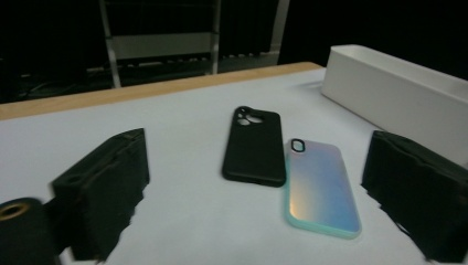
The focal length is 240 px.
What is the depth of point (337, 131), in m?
0.391
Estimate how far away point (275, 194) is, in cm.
26.8
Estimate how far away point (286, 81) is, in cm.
55.0
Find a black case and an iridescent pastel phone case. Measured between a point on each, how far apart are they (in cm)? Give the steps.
Black case: pixel (254, 157), depth ≈ 30.3 cm
Iridescent pastel phone case: pixel (320, 207), depth ≈ 25.1 cm
Difference across the image ≈ 8.0 cm
Depth difference = 30.3 - 25.1 = 5.2 cm
Straight-line distance = √(difference across the image² + depth difference²) = √(8.0² + 5.2²) = 9.5 cm
